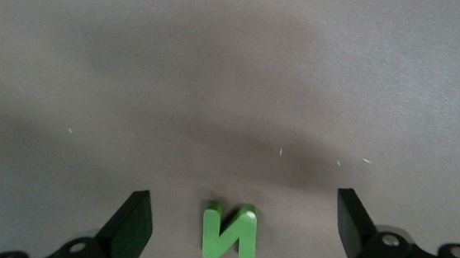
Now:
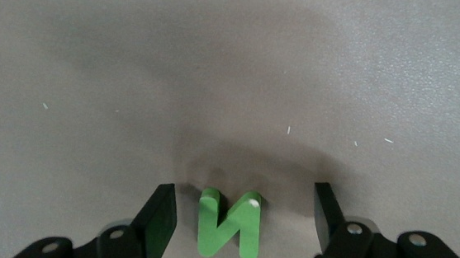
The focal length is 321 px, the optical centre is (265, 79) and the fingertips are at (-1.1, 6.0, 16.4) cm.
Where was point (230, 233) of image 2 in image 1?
[230, 241]
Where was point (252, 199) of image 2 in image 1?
[250, 211]
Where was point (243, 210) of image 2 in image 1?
[241, 221]
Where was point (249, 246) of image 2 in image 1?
[247, 253]
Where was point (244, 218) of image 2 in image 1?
[242, 229]
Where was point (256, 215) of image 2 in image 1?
[253, 226]
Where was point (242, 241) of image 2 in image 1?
[241, 249]
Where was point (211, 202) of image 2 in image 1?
[214, 214]
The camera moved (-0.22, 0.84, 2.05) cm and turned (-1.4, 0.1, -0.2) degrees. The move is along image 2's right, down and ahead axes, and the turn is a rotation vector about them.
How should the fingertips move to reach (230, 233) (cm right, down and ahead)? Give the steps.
In image 1: (230, 241)
Lens distortion: small
Corrected for the turn = (230, 241) rotated by (1.4, -0.1, 0.2) degrees = (229, 231)
Disparity in y = 231 - 233 = -2 px, too small to triangulate
Depth by eye: about 15.0 cm
Right of the camera = (x - centre x) * depth / focal length = (230 - 265) * 15.0 / 321 = -1.6 cm
Down from the camera = (y - centre y) * depth / focal length = (233 - 79) * 15.0 / 321 = 7.2 cm
Offset = (right, down, depth) - fingertips = (-1.6, 7.2, 15.0) - (-1.1, 6.0, 16.4) = (-0.5, 1.2, -1.4) cm
Between the fingers? maybe
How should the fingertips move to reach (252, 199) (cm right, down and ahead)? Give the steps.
In image 1: (250, 211)
Lens distortion: small
Corrected for the turn = (250, 211) rotated by (1.4, -0.1, 0.2) degrees = (249, 202)
Disparity in x = 249 - 252 = -3 px, too small to triangulate
Depth by eye: about 14.9 cm
Right of the camera = (x - centre x) * depth / focal length = (252 - 265) * 14.9 / 321 = -0.6 cm
Down from the camera = (y - centre y) * depth / focal length = (199 - 79) * 14.9 / 321 = 5.6 cm
Offset = (right, down, depth) - fingertips = (-0.6, 5.6, 14.9) - (-1.1, 6.0, 16.4) = (0.5, -0.4, -1.5) cm
Between the fingers? yes
